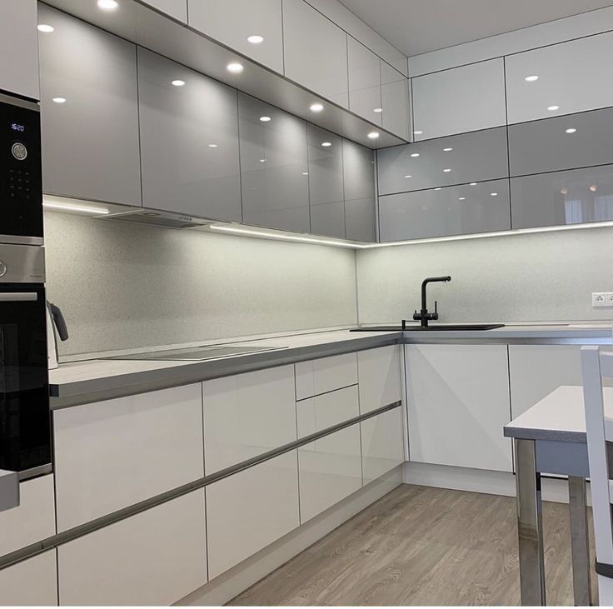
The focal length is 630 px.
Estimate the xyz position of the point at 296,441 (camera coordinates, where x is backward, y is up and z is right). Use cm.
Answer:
(-269, -59, -4)

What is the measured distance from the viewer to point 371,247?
4.50 metres

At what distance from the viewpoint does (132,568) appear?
1891 mm

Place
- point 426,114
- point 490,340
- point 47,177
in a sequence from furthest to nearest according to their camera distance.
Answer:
point 426,114 > point 490,340 > point 47,177

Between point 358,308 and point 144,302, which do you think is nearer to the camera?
point 144,302

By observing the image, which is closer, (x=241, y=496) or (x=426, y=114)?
(x=241, y=496)

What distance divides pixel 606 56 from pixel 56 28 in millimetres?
2944

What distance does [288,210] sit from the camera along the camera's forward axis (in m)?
3.26

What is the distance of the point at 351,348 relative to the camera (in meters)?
3.15

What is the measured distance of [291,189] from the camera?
10.8 feet

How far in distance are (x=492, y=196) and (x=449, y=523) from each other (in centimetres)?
195

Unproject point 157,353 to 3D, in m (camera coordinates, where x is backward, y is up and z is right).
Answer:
(-2.72, -0.21, -0.65)

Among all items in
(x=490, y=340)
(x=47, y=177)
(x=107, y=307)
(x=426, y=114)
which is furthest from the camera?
(x=426, y=114)

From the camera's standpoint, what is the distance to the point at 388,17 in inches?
140

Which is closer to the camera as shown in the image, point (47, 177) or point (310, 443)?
point (47, 177)

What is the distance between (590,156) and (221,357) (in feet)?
8.27

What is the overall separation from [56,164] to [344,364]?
5.38 ft

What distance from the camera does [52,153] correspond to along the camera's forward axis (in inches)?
79.7

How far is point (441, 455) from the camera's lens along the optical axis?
3607mm

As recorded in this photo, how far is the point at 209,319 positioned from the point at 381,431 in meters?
1.13

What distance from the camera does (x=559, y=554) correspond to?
8.75ft

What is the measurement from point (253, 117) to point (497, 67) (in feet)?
5.70

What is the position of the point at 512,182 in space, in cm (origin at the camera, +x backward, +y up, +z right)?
(-377, 73, 124)
